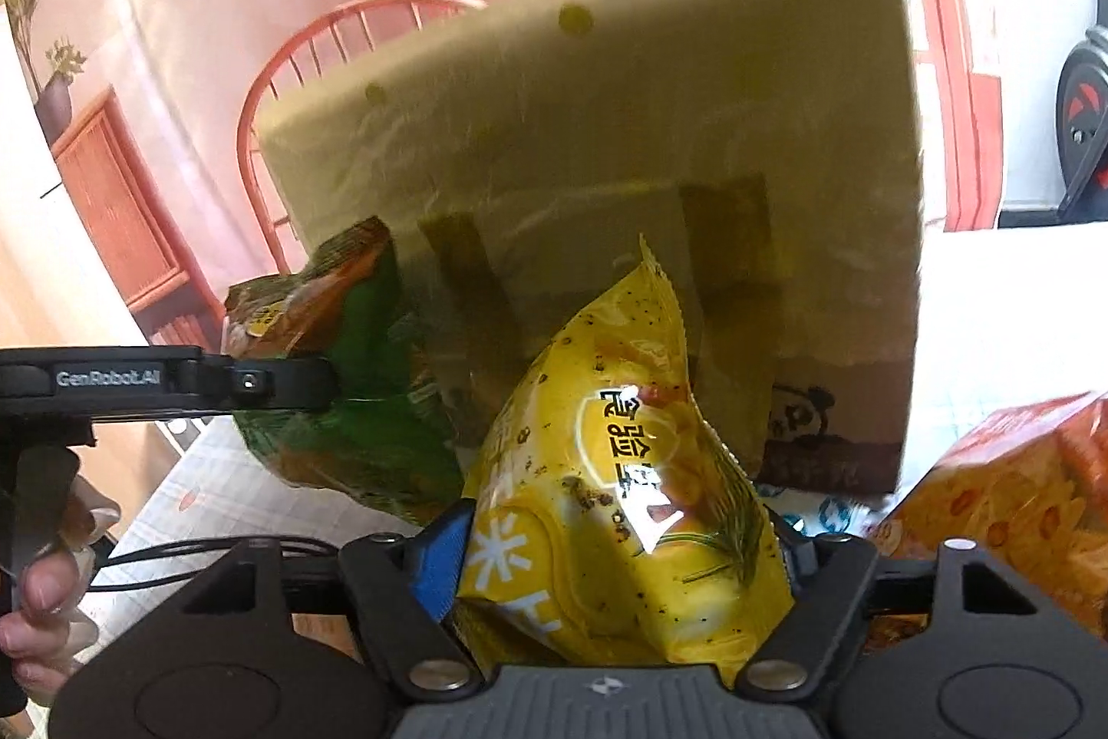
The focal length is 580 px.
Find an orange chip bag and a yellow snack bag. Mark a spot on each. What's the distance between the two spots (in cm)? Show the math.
Orange chip bag: at (1078, 487), depth ≈ 10.9 cm
Yellow snack bag: at (621, 539), depth ≈ 10.3 cm
Gap in the image plane ≈ 12.0 cm
Depth gap = 10.9 - 10.3 = 0.6 cm
Straight-line distance = sqrt(gap in the image plane^2 + depth gap^2) = sqrt(12.0^2 + 0.6^2) = 12.0 cm
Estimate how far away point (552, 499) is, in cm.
10.9
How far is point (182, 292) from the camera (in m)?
0.642
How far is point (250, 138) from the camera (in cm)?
53.6
